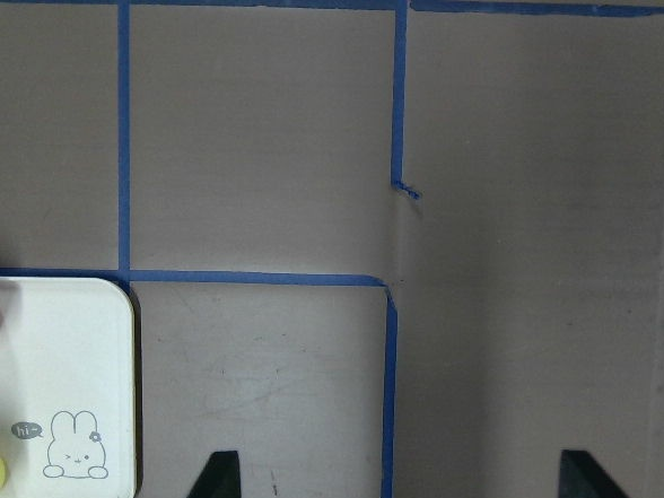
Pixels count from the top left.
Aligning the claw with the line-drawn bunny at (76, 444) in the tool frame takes 277 millimetres left and 134 millimetres down.
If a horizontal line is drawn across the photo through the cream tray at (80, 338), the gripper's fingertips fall below it.
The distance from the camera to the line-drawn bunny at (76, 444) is 477 millimetres.
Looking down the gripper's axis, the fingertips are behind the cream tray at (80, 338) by 306 millimetres.
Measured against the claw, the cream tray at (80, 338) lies left.
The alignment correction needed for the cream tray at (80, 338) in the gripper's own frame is 269 millimetres left and 36 millimetres down.
